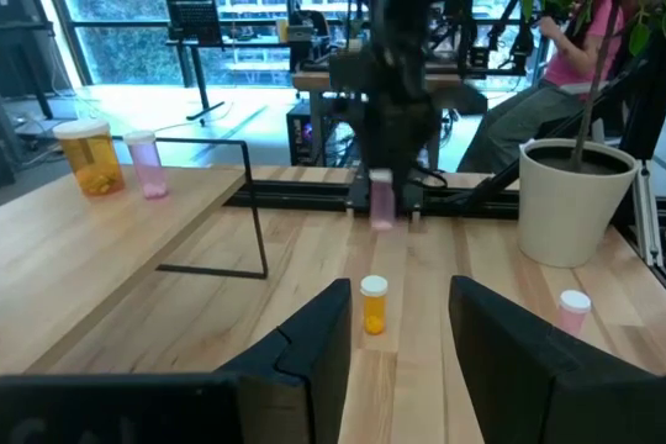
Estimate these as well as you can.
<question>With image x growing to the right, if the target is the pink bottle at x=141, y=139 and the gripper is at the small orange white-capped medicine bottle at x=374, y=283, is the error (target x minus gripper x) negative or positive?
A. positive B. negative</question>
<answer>B</answer>
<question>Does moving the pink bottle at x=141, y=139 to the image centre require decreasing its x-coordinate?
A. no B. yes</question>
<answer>A</answer>
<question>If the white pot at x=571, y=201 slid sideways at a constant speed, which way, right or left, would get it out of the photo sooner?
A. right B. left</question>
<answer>A</answer>
